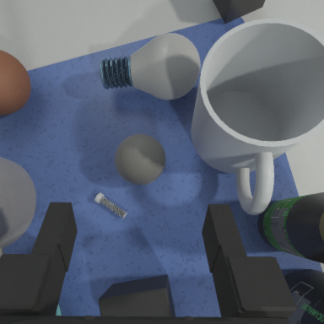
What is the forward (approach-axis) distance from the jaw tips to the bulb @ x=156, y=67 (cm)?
Approximately 11.4 cm

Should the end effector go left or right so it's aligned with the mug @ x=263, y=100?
Right

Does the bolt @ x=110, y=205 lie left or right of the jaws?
Left

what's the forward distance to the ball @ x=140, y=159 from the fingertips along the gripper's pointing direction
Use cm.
Approximately 6.5 cm

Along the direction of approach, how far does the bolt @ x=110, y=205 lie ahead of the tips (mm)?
Approximately 66 mm

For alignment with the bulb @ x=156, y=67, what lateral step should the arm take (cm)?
Right 1.2 cm

